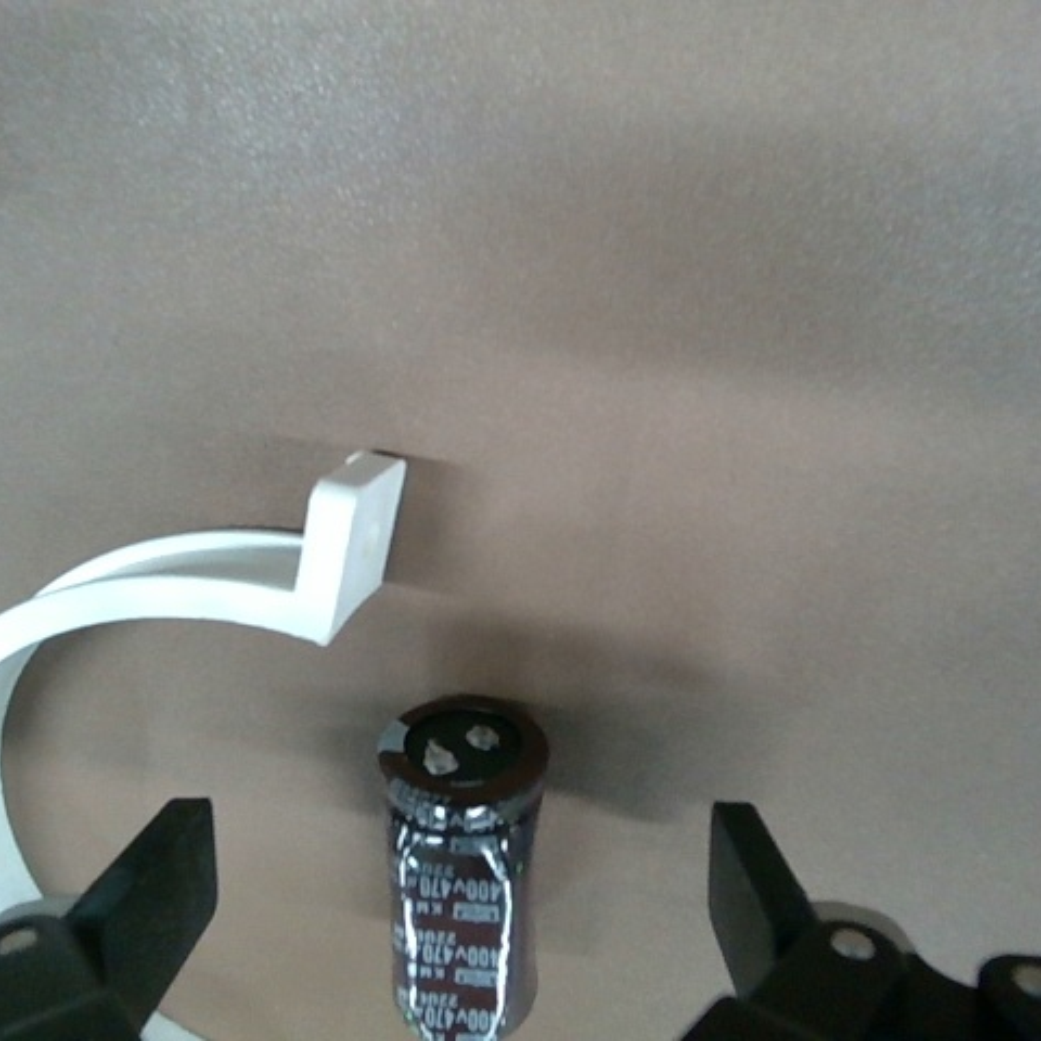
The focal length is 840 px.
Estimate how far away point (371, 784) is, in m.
0.174
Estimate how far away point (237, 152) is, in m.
0.129
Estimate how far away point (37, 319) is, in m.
0.145
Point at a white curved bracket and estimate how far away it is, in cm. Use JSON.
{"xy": [96, 606], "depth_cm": 13.5}
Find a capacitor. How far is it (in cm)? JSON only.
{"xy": [467, 879], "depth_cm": 14.2}
